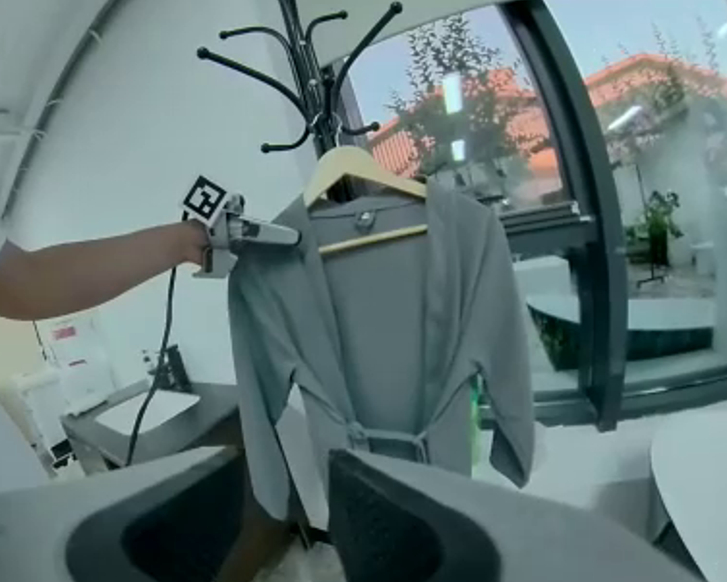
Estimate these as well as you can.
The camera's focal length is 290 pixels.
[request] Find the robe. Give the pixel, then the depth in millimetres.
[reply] (387, 314), 470 millimeters
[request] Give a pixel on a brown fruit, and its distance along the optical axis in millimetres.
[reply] No brown fruit in view, so I can't say.
